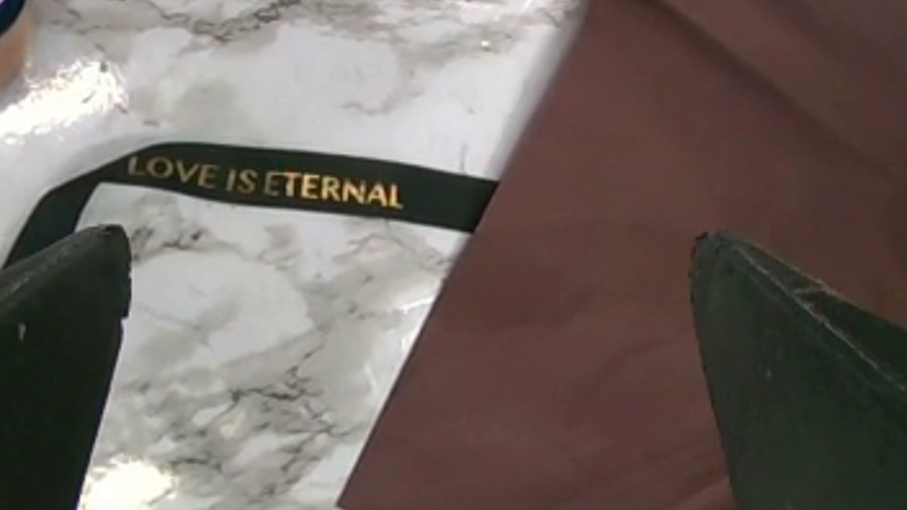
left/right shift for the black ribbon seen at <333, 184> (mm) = 41 to the left
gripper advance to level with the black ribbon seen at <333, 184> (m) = 0.172
